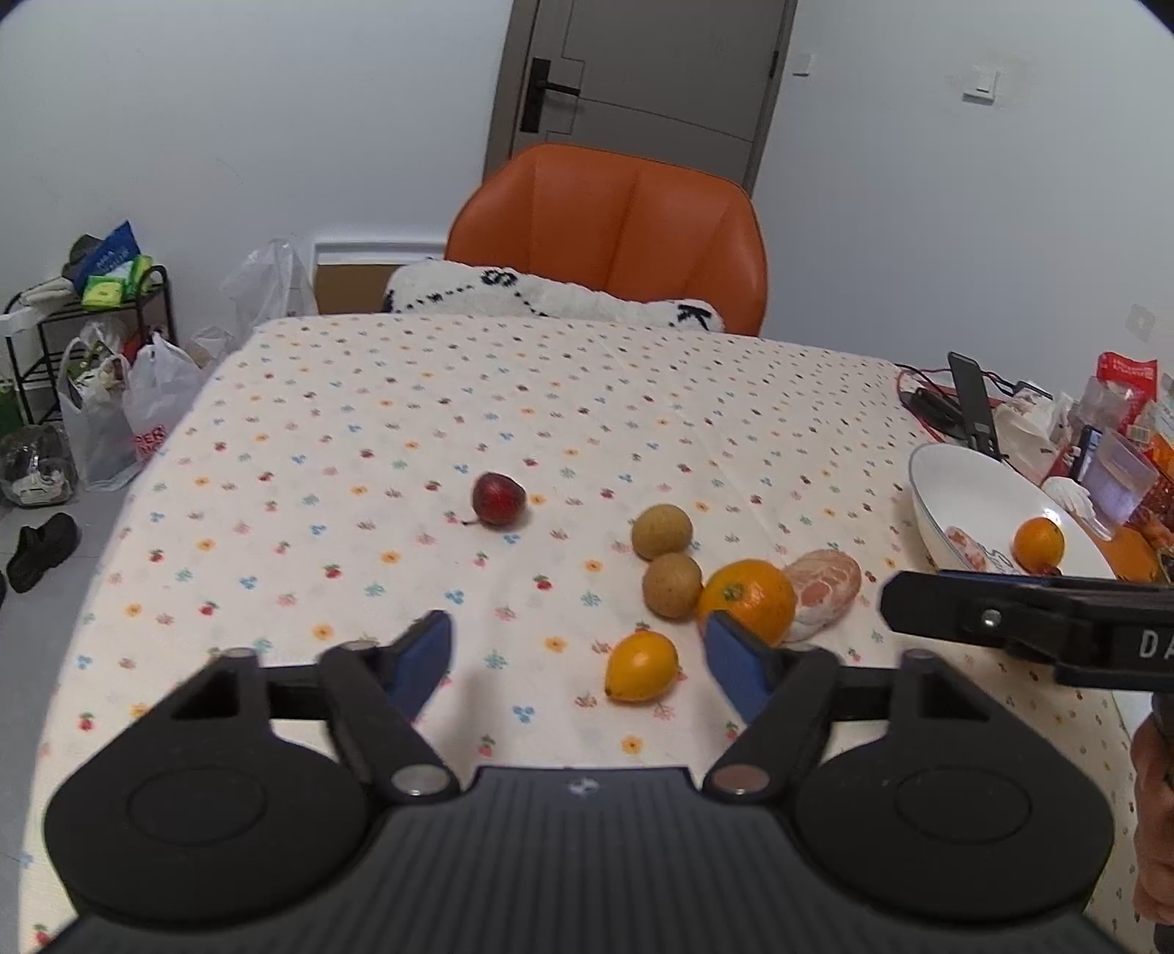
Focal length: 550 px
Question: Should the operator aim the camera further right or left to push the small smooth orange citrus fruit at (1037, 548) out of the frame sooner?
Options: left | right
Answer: left

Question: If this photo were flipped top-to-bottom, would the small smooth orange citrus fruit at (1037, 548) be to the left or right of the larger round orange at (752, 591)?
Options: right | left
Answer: right

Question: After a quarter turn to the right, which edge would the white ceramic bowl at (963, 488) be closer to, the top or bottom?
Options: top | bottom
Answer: bottom

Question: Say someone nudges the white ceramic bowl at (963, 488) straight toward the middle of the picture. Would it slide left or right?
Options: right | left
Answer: left

